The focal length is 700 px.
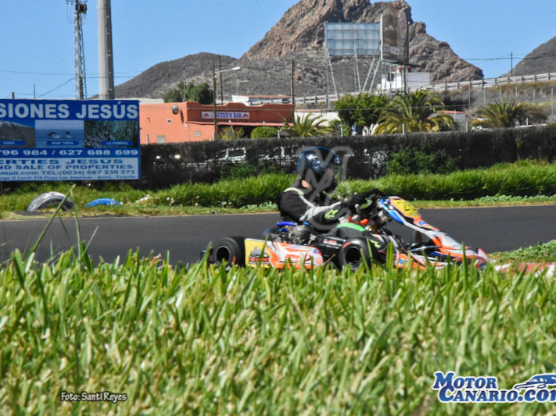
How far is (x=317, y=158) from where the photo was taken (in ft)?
25.1

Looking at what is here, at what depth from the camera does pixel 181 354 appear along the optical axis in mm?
2296

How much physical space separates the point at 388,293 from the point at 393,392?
0.98 metres

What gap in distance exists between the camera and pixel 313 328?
2.52m

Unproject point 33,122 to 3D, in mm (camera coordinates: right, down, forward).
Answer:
(-7698, -2705, 21925)

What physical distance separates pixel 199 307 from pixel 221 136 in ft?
190

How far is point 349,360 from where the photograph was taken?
2199 mm

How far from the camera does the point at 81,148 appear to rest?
22.2 metres

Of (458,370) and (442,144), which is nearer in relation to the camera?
(458,370)

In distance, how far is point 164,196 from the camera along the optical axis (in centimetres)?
2087

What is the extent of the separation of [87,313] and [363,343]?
1.10 metres

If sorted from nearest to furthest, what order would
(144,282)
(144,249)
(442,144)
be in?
(144,282) → (144,249) → (442,144)

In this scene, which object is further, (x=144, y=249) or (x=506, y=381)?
(x=144, y=249)

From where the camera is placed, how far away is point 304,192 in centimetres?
777

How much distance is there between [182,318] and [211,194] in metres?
18.6

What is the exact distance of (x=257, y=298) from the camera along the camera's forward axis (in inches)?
118

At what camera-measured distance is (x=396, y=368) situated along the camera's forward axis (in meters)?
2.22

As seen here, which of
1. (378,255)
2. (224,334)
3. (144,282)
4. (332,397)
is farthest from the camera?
(378,255)

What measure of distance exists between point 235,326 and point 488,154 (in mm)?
25317

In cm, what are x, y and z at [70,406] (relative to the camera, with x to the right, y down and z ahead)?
(-62, 59, 208)

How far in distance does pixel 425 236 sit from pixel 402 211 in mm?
447

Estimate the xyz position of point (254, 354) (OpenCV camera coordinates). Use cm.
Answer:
(-8, 49, 232)

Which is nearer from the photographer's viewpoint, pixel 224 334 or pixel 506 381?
pixel 506 381
